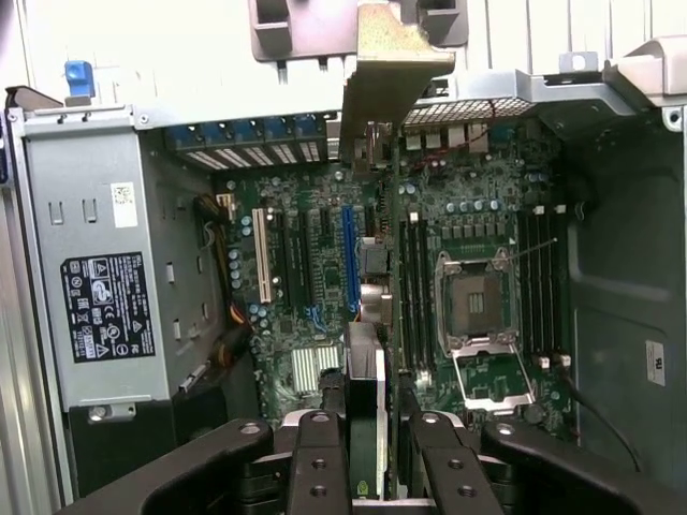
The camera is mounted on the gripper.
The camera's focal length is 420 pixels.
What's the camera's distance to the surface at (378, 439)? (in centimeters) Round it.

12 cm from the camera.

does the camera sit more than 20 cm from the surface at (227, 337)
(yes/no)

Yes

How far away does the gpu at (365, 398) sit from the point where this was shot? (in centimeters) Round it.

Around 12 cm.

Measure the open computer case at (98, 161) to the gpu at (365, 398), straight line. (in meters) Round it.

Approximately 0.22 m.

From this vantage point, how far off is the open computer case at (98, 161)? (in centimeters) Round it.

Close to 25 cm.

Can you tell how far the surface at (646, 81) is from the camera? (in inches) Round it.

It's about 10 in away.

